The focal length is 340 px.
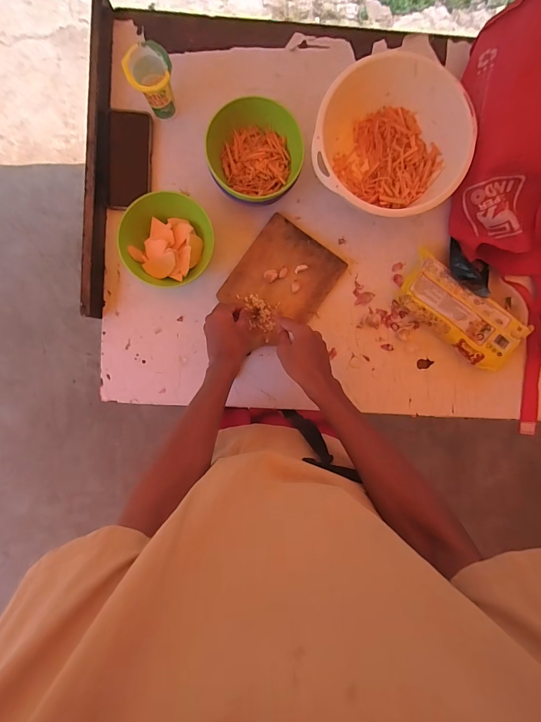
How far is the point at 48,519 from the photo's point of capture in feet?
4.451

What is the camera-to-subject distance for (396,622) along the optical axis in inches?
8.53

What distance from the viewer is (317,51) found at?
60.5 centimetres

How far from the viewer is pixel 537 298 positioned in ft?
2.057

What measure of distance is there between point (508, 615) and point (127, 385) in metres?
0.596

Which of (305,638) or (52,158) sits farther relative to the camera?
(52,158)

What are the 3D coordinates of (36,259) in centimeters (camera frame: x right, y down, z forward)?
(-93.5, -40.5, 135.4)

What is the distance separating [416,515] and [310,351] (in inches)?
9.43

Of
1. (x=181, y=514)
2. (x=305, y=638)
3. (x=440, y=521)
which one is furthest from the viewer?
(x=440, y=521)

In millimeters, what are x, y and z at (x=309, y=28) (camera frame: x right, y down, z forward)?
(70, -604, 617)

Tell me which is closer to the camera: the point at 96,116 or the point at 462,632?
the point at 462,632

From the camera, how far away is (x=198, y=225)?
23.12 inches

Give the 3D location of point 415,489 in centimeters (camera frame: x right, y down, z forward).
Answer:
(16.4, 14.5, 38.5)

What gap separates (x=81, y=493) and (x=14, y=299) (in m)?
0.823

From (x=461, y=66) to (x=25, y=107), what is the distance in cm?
156.8

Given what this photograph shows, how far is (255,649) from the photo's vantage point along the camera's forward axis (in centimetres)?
20.1

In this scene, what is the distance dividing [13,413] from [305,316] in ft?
4.378

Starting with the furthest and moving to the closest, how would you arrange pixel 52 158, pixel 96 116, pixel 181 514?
pixel 52 158 → pixel 96 116 → pixel 181 514

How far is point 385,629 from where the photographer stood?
0.691 ft

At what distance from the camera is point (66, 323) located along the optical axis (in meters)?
1.383

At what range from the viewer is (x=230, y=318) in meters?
0.543

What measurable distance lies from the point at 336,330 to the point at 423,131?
382 millimetres

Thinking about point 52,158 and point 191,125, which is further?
point 52,158
